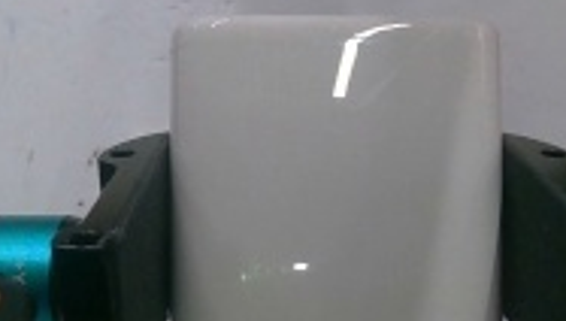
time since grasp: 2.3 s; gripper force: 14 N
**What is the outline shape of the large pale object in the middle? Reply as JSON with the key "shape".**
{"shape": "rectangle with rounded corners"}

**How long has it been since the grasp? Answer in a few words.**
2.3 seconds

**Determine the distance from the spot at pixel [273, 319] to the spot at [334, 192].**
2.1 cm

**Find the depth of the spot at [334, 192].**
9.6 cm

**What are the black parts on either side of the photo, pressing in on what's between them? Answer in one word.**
Gripper

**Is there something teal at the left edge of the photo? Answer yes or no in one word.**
Yes

